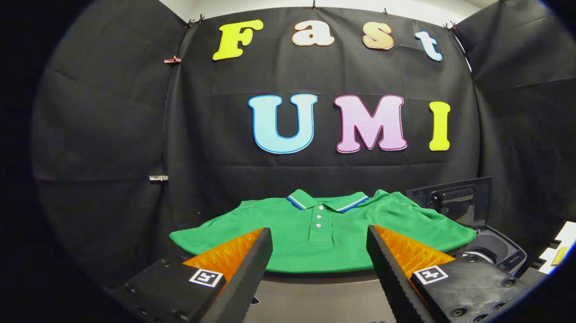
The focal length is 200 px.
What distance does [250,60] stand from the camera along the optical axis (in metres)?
0.894

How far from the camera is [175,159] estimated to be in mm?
938

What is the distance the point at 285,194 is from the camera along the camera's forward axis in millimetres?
943

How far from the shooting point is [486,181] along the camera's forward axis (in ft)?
1.324

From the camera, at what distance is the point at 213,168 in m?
0.968

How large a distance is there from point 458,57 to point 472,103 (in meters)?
0.394

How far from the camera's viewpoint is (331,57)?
0.861 metres

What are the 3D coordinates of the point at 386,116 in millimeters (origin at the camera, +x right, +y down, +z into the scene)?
(477, -249, 855)

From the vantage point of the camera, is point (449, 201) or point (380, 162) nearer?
point (449, 201)

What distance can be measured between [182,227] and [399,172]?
1226 millimetres

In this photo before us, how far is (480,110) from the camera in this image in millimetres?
723

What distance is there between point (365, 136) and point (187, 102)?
3.103 feet

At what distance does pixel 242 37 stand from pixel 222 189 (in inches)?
37.50

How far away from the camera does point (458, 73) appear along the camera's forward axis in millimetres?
750

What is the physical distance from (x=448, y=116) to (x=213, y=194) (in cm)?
135.9

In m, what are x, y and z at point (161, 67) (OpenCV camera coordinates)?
(-0.727, -0.554, 0.797)

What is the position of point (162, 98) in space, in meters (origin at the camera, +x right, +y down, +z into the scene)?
(-0.706, -0.368, 0.873)

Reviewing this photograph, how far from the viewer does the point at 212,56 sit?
908mm

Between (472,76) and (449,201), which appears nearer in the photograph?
(449,201)

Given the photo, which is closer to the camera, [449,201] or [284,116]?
[449,201]

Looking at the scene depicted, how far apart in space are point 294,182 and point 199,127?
578 millimetres
